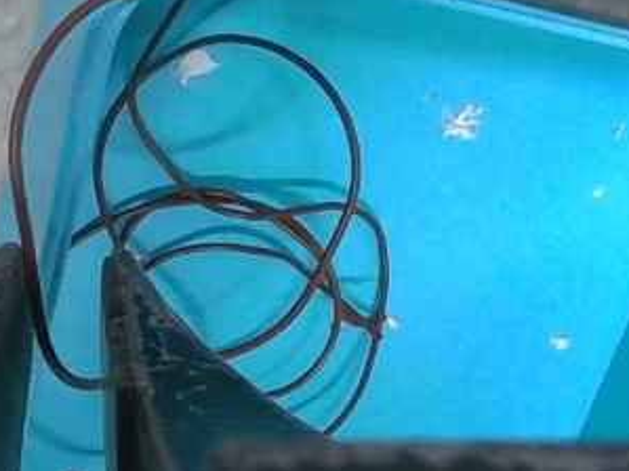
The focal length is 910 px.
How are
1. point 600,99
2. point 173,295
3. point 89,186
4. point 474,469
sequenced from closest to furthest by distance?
point 474,469 < point 89,186 < point 173,295 < point 600,99

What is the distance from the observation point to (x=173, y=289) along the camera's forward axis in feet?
0.746

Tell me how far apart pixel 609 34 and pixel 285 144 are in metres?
0.077

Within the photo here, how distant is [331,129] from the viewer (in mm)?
226

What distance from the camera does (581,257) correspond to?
0.272 meters

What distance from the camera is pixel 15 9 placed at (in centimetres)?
18.5

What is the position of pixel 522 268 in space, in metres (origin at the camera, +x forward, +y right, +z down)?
(0.266, 0.054, 0.008)

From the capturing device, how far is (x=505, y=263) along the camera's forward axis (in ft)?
0.865

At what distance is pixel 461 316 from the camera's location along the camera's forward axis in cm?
26.5

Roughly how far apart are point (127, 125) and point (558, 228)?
0.124 m

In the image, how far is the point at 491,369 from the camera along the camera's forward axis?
0.277 meters

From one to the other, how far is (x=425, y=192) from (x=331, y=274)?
3.2cm

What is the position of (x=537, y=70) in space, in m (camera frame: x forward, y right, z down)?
(0.242, 0.054, -0.042)

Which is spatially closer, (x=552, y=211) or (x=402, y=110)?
(x=402, y=110)

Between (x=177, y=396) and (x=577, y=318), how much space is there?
21.3 centimetres

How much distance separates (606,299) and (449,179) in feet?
0.220

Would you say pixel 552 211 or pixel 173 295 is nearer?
pixel 173 295

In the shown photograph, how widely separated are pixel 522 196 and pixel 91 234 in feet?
0.377

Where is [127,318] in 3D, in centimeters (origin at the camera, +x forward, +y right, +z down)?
(10.5, -2.2, 1.0)

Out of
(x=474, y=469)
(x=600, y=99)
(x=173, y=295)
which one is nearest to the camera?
(x=474, y=469)

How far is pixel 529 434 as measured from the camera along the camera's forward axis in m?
0.293

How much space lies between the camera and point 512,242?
261mm

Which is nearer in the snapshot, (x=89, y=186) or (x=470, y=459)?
(x=470, y=459)
